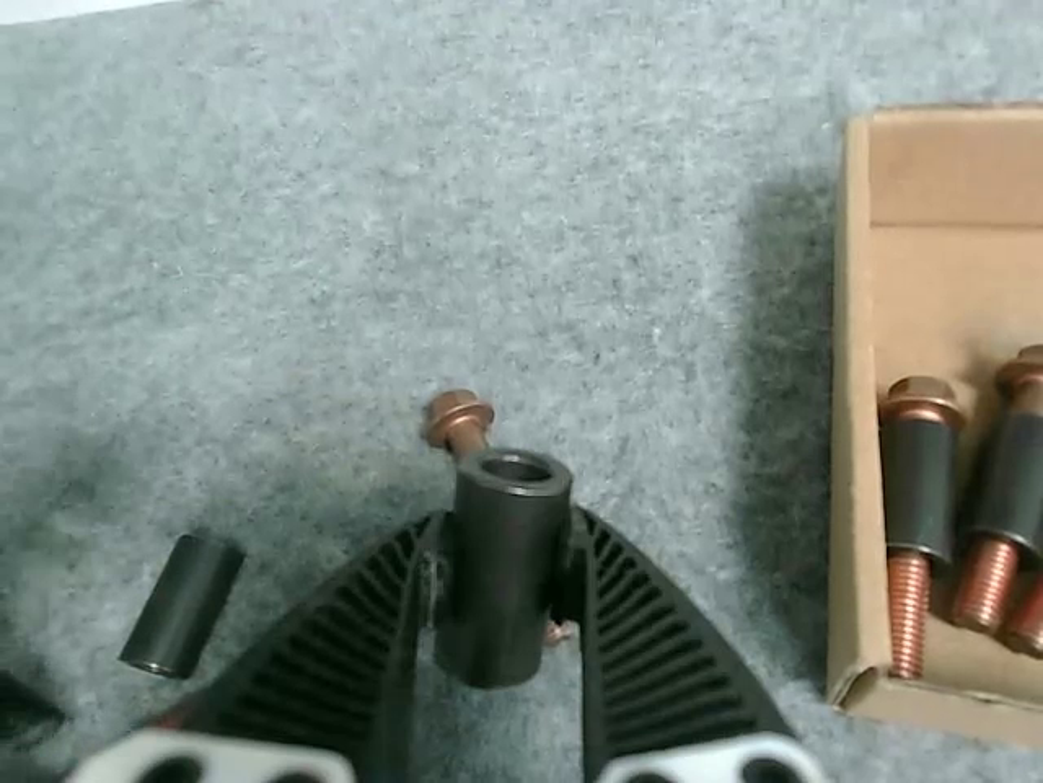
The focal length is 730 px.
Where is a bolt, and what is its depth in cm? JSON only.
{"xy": [458, 416], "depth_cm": 20.5}
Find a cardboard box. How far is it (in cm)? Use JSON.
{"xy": [939, 237], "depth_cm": 22.4}
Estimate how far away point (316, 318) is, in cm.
25.1
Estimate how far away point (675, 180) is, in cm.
26.1
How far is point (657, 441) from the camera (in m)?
0.204
